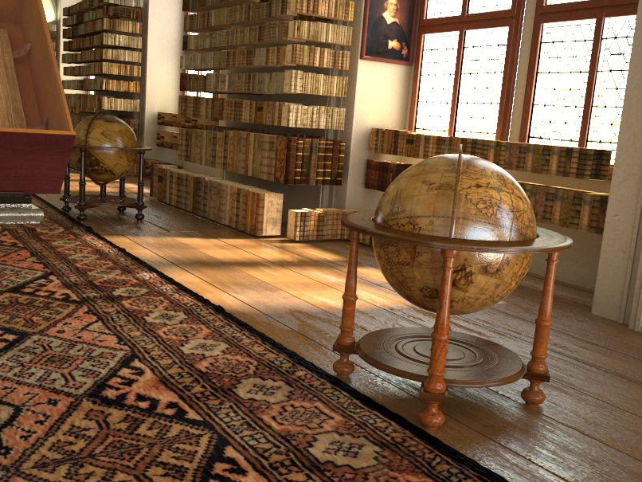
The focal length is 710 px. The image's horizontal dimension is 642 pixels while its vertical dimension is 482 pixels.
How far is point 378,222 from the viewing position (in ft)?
12.8

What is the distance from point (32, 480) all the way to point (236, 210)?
21.8 feet

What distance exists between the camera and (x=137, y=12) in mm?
15198

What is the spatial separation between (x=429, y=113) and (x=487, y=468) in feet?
22.0

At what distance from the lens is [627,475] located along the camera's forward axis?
333 centimetres

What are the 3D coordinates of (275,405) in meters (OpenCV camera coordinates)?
(-0.24, 0.87, 3.71)

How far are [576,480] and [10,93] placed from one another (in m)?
2.82

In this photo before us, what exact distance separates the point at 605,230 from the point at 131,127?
11737 mm

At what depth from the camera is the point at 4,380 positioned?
373cm

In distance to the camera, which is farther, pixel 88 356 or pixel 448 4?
pixel 448 4

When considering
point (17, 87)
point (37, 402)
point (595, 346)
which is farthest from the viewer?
point (595, 346)

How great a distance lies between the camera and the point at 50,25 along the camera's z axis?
21544mm

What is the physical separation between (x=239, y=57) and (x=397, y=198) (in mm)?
6644

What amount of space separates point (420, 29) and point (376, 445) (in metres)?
7.17

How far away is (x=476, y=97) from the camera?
28.4 ft

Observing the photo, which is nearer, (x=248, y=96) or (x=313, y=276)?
(x=313, y=276)

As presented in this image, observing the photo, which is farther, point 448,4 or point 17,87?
point 448,4

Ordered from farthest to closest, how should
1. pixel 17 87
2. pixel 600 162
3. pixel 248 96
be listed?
pixel 248 96 > pixel 600 162 > pixel 17 87

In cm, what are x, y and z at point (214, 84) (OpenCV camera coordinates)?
(-158, -234, 1049)

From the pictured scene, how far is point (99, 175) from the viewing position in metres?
9.28

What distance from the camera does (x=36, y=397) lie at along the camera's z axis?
355 cm

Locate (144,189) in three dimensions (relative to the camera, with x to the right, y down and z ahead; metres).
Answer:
(-3.34, -0.98, 13.25)

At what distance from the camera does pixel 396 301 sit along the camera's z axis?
6.24 m
